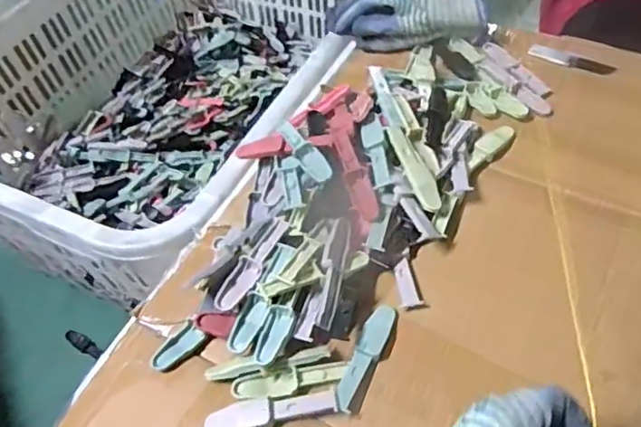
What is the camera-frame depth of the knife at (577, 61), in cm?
68.4
